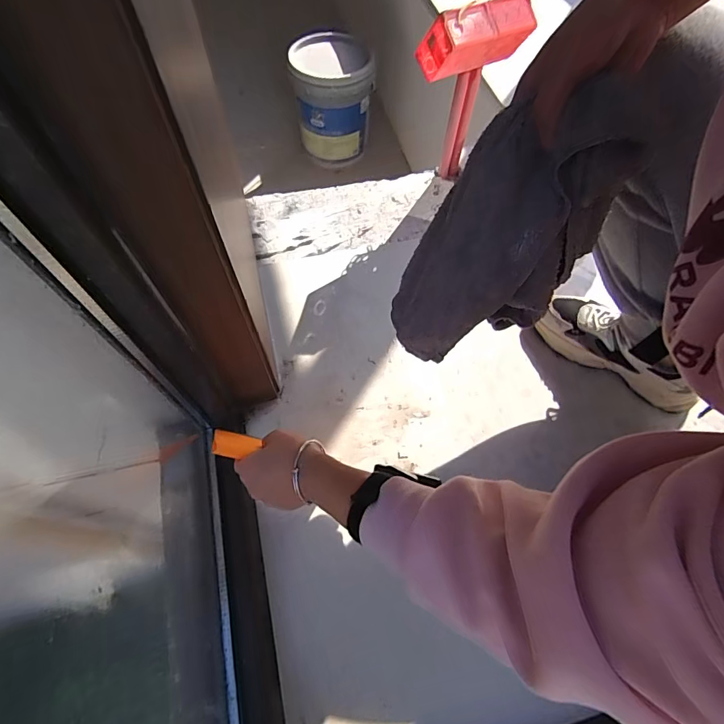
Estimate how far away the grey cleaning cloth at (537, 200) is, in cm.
35.4
